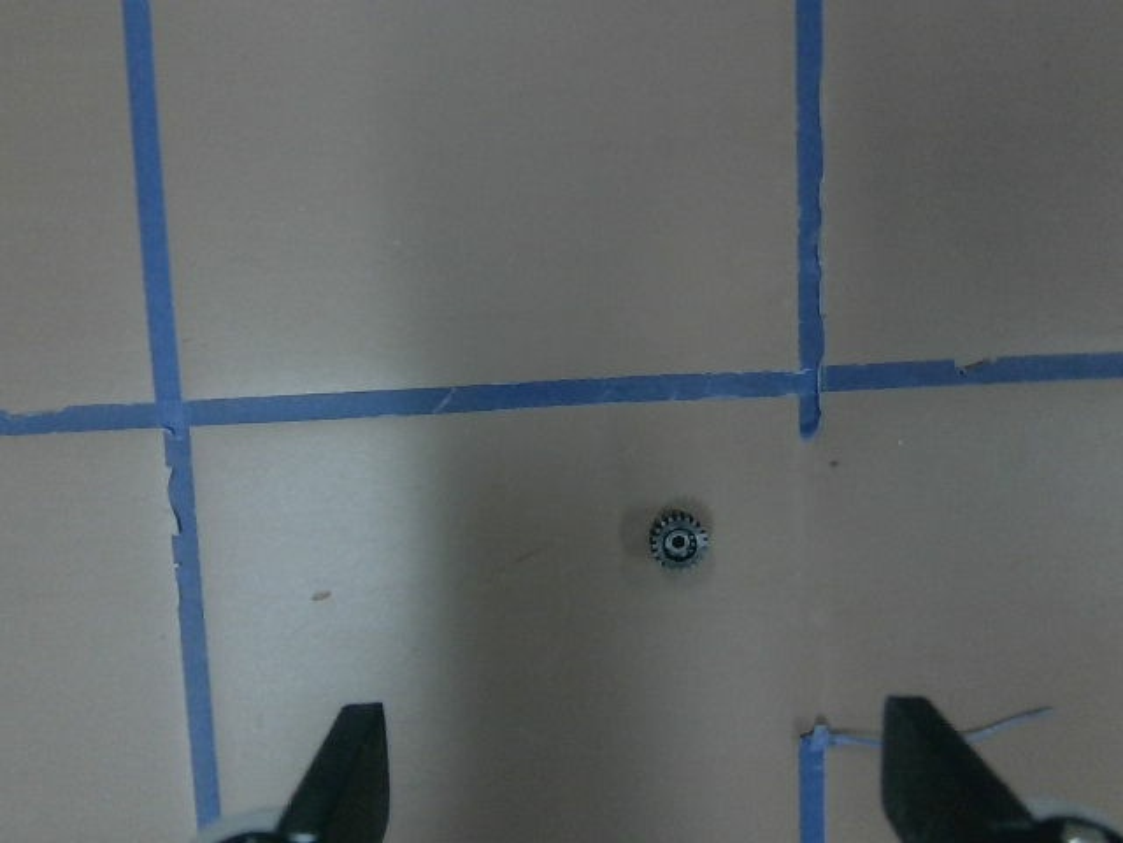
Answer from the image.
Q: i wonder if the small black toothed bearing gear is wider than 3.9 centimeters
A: no
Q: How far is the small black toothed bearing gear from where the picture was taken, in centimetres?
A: about 31.4 centimeters
